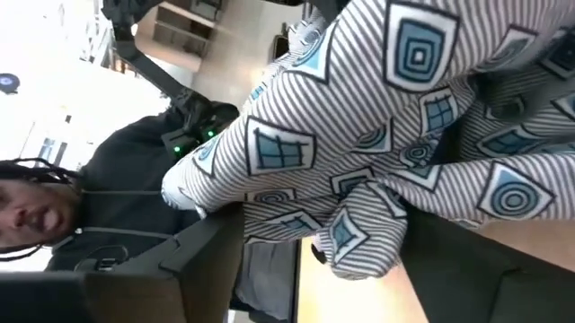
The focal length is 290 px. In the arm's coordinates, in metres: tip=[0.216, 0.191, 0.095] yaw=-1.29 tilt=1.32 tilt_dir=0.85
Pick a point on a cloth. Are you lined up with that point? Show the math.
Cloth: at (414, 66)
Spot straight below the gripper: (318, 215)
Gap right in the picture ≈ 0.060 m
Gap up in the picture ≈ 0.012 m
Picture right, in the arm's axes = (cos(yaw), sin(yaw)) = (cos(-1.29), sin(-1.29)) = (0.277, -0.961)
Picture up, in the arm's axes = (-sin(yaw), cos(yaw)) = (0.961, 0.277)
Move = gap right × picture right + gap up × picture up = 0.060 × (0.277, -0.961) + 0.012 × (0.961, 0.277) = (0.028, -0.054) m
Goal = tip + move = (0.216, 0.191) + (0.028, -0.054) = (0.244, 0.137) m
Length of the move = √(0.028² + (-0.054)²) = 0.061 m
Lined up (within 0.02 m)? 0.061 ≥ 0.02, so no
